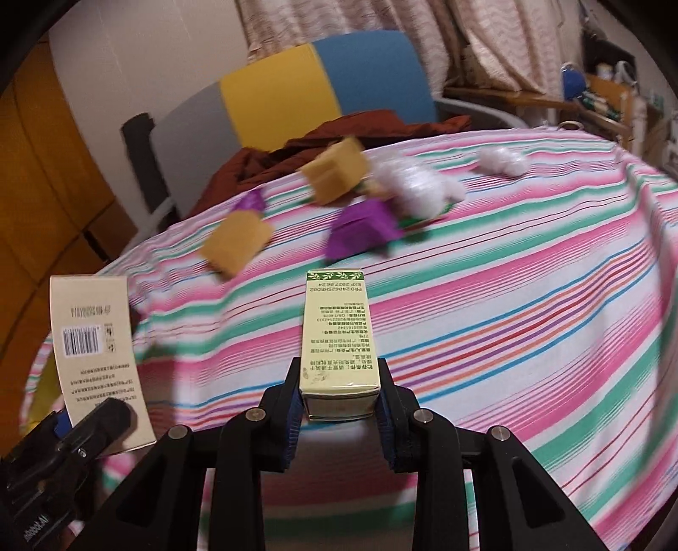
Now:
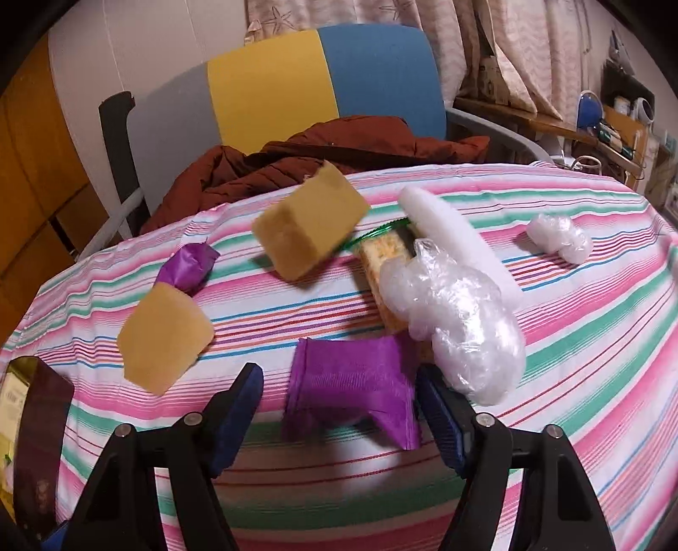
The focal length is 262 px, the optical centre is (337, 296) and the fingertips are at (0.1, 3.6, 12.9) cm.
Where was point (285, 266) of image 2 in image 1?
[325, 194]
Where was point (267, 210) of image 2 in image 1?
[314, 162]
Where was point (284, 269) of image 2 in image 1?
[323, 197]
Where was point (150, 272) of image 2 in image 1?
[209, 229]
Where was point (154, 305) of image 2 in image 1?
[233, 220]
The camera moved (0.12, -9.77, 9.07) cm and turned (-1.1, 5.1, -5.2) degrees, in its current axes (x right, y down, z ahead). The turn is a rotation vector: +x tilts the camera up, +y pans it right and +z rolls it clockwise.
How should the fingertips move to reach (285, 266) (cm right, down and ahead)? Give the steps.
In image 1: (325, 194)
Lens distortion: too large to triangulate
Depth by eye ≈ 16.6 cm
Right of the camera = (x − centre x) × depth ÷ focal length = (285 − 337) × 16.6 ÷ 262 = -3.3 cm
Down from the camera = (y − centre y) × depth ÷ focal length = (266 − 296) × 16.6 ÷ 262 = -1.9 cm
From the fingertips = (right, down, depth) − fingertips = (-3.3, -1.9, 16.6) − (0.1, 3.6, 12.9) = (-3.4, -5.5, 3.7) cm
Between the fingers? no
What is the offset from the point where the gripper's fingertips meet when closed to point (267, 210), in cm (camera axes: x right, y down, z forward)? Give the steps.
In image 1: (314, 162)
Lens distortion: too large to triangulate
Depth by eye ≈ 15.5 cm
Right of the camera ≈ -4.4 cm
Down from the camera ≈ -5.4 cm
From the fingertips = (right, down, depth) − fingertips = (-4.4, -5.4, 15.5) − (0.1, 3.6, 12.9) = (-4.5, -9.0, 2.6) cm
Between the fingers? no
